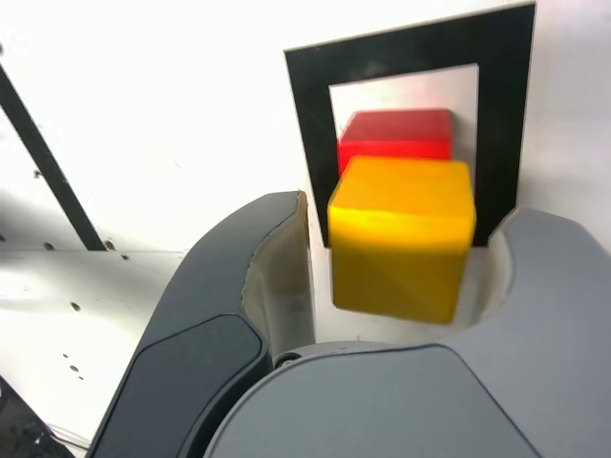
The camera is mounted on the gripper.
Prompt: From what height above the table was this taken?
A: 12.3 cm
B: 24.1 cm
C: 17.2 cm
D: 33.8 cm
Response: C

